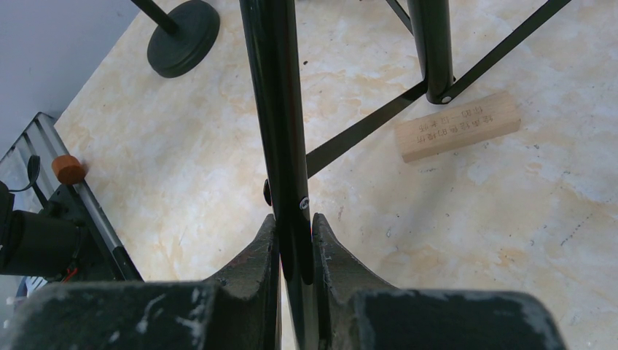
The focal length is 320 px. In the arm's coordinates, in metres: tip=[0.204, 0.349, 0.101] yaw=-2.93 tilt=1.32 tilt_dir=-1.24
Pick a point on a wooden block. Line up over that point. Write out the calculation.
Wooden block: at (483, 119)
Going straight down, the gripper lands at: (357, 252)
Error right in the image ≈ 0.095 m
Error up in the image ≈ 0.074 m
Image right, in the arm's axes = (cos(yaw), sin(yaw)) = (cos(-2.93), sin(-2.93)) = (-0.978, -0.210)
Image up, in the arm's axes = (-sin(yaw), cos(yaw)) = (0.210, -0.978)
Move = error right × image right + error up × image up = 0.095 × (-0.978, -0.210) + 0.074 × (0.210, -0.978) = (-0.077, -0.092) m
Target = tip + move = (0.204, 0.349) + (-0.077, -0.092) = (0.127, 0.257) m
Length of the move = √((-0.077)² + (-0.092)²) = 0.120 m
Lined up to begin with (within 0.02 m)? 0.120 ≥ 0.02, so no
